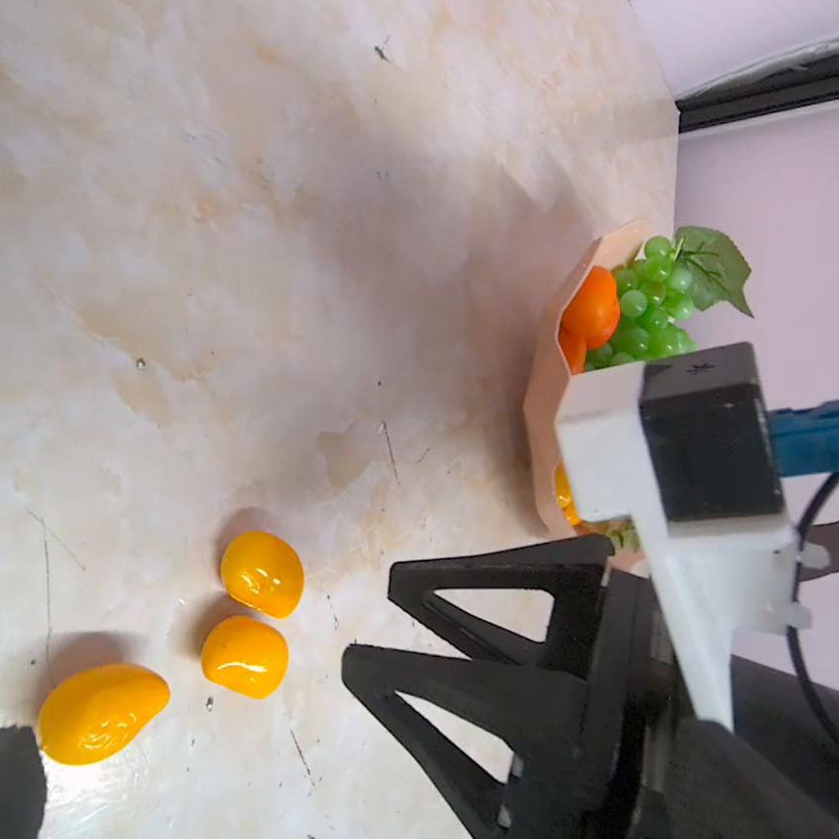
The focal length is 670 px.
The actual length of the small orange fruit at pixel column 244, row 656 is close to 3.4 cm.
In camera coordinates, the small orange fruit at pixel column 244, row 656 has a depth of 24.3 cm.
